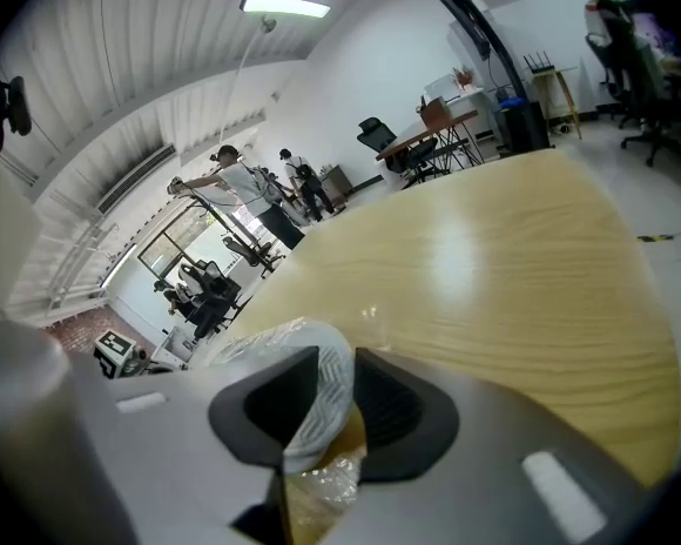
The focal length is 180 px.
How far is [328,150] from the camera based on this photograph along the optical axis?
329.3 cm

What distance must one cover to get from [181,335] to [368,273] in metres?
4.348

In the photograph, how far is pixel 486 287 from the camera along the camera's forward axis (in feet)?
0.364

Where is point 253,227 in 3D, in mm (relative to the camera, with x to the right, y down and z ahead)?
(-2619, -1332, 4856)

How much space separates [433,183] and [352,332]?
28.1 cm

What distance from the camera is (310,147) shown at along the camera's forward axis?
3392 mm

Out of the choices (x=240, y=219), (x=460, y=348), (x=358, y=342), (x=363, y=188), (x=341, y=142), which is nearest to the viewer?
(x=460, y=348)

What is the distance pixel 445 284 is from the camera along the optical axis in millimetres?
137

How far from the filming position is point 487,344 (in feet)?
0.287

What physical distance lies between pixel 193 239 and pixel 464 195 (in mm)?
5508

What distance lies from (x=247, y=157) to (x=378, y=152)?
4137 mm

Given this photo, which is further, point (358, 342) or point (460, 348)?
point (358, 342)

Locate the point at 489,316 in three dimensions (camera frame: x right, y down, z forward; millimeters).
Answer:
(100, 31, 97)

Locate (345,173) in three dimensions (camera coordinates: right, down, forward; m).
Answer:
(0.118, -2.179, 3.543)

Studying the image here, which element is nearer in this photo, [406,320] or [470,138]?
[406,320]

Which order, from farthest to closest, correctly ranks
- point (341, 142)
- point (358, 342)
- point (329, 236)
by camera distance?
point (341, 142), point (329, 236), point (358, 342)

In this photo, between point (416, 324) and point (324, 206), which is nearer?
point (416, 324)

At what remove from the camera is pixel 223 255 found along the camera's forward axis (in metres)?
4.263

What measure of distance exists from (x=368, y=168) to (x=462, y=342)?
12.474 feet

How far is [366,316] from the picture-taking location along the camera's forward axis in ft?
0.561

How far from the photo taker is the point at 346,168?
343.1cm

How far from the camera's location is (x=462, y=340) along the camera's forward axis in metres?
0.101

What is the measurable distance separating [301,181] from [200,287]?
8.139ft
